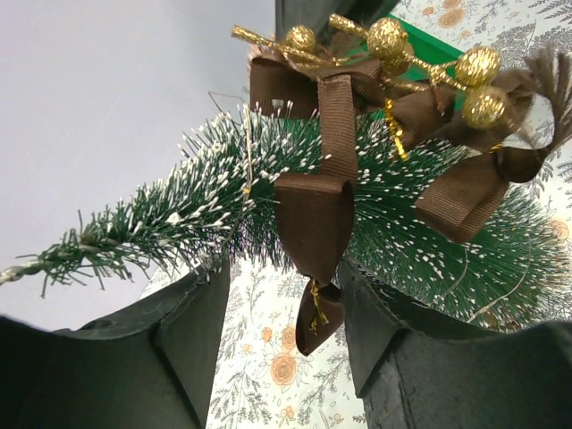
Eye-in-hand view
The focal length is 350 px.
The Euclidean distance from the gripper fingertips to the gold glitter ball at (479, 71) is 0.103 metres.
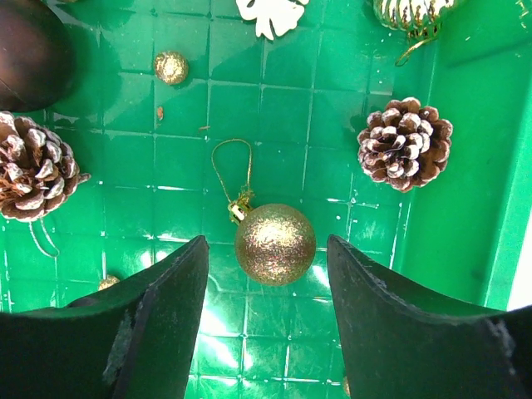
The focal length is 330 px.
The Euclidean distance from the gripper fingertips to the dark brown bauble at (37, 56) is 0.116 metres.
